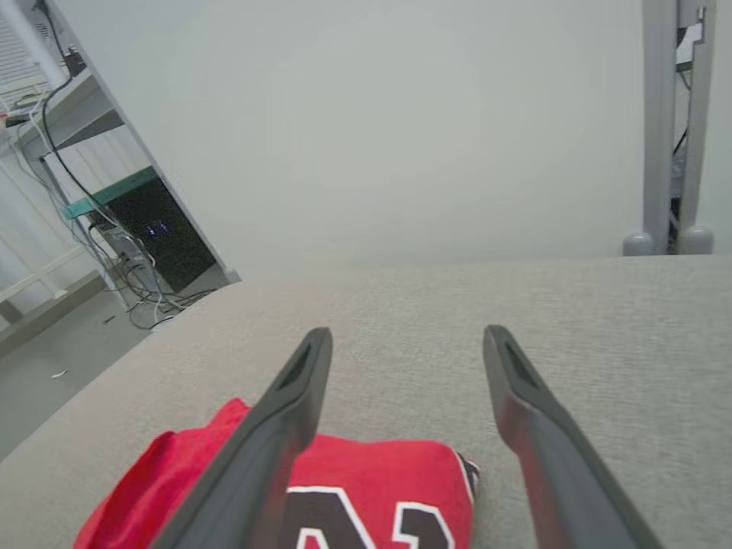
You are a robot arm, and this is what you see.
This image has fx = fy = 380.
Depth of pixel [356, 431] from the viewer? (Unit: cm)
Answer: 25.2 cm
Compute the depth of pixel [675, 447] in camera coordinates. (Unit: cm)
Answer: 15.0 cm
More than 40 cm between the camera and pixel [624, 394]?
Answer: no
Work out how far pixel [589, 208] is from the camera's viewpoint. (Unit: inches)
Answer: 20.9 in
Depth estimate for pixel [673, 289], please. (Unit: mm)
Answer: 239 mm
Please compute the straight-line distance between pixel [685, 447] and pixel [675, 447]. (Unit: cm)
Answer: 0.4 cm
